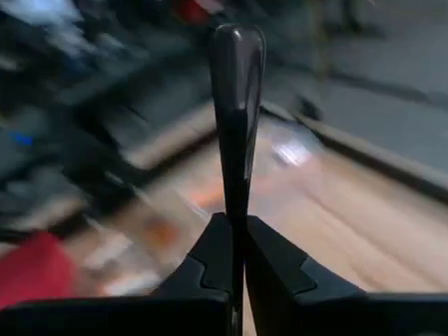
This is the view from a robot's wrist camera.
| more distant of the dark-handled utensil seen at (233,123) / point (231,15) | point (231,15) |
| distance camera to point (265,202) (cm) | 49.2 |
| further back: point (439,140) or point (407,175) | point (439,140) |
